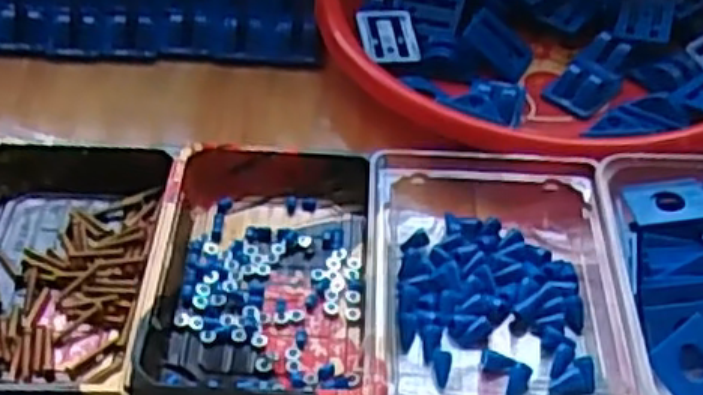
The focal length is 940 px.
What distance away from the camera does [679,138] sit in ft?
1.649

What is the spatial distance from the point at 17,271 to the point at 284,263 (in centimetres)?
13.1

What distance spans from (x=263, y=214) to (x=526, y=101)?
18.3cm

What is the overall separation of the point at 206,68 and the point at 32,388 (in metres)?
0.260

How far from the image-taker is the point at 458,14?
614 mm

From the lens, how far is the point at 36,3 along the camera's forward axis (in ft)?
2.071

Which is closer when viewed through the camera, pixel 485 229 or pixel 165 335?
pixel 165 335

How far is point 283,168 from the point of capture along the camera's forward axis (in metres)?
0.520

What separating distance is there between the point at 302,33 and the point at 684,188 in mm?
263

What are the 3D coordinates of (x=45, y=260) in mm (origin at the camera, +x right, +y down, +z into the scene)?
(-151, 31, 476)

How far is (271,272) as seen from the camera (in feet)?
1.548

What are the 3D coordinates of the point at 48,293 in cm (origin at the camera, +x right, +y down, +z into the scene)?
(-14.5, 4.6, 46.0)

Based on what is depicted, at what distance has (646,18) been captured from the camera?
0.612 metres

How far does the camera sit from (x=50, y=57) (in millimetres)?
617

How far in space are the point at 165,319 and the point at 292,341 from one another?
0.196ft

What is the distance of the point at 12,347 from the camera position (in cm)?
43.8

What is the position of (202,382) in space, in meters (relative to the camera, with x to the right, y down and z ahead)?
(-0.067, 0.083, 0.425)

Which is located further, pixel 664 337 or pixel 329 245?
pixel 329 245

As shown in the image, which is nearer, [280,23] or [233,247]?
[233,247]

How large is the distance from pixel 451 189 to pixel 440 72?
0.314ft

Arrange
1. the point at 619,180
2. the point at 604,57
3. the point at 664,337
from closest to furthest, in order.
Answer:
the point at 664,337 → the point at 619,180 → the point at 604,57

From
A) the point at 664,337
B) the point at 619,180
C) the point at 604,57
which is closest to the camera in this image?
the point at 664,337

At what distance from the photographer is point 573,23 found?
2.062ft
